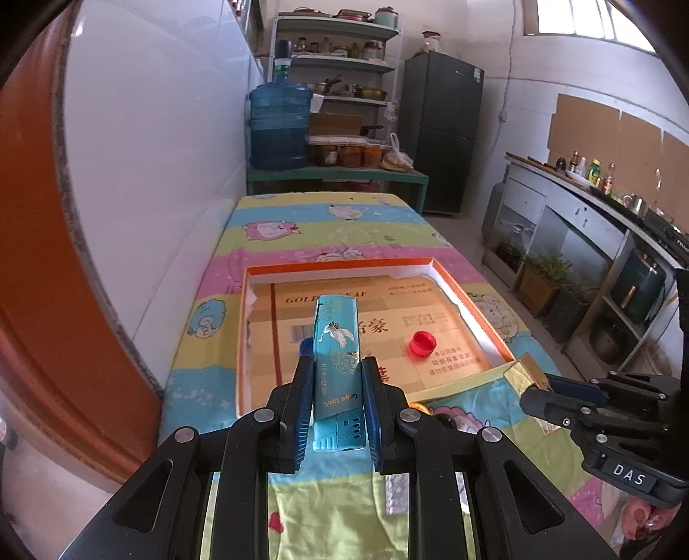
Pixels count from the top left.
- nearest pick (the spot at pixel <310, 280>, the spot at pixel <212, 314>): The spot at pixel <212, 314>
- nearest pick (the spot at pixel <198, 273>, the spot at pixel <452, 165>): The spot at pixel <198, 273>
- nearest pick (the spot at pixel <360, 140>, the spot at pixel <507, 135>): The spot at pixel <360, 140>
